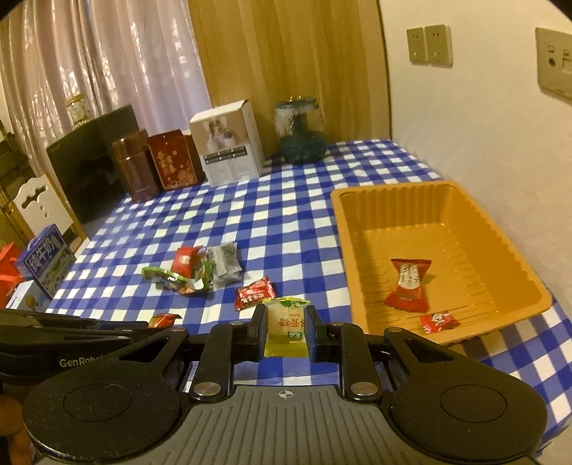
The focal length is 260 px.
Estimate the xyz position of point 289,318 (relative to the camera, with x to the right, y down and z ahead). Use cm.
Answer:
(0.2, 3.7, 13.7)

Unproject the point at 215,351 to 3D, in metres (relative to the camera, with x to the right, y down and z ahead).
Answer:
(-0.021, 0.031, 0.074)

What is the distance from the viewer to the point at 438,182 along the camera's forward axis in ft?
1.220

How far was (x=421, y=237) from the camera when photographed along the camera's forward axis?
377 mm

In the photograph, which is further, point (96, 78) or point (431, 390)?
point (96, 78)

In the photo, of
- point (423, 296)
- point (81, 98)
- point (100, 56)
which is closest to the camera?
point (423, 296)

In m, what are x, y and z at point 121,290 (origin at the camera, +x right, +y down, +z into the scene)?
(-0.288, 0.076, 0.402)

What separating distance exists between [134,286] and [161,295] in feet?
0.240

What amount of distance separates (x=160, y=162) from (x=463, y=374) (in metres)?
0.756

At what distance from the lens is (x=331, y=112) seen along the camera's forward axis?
0.696 m

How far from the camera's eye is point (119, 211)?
2.230 feet

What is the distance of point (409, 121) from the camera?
60.3cm

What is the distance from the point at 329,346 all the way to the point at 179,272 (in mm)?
359

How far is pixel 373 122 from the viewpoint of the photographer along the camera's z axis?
2.351ft

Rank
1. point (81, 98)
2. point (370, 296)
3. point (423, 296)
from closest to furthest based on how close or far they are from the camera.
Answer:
point (423, 296) < point (370, 296) < point (81, 98)

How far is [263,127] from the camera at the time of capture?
2.334 ft

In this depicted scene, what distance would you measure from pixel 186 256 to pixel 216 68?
53.2 centimetres

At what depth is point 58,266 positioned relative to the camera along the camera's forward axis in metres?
0.763

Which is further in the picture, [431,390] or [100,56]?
[100,56]

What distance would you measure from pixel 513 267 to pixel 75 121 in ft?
4.322

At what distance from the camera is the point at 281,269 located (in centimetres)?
38.3

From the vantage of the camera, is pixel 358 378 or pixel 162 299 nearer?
pixel 358 378

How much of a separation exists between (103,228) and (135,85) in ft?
4.048
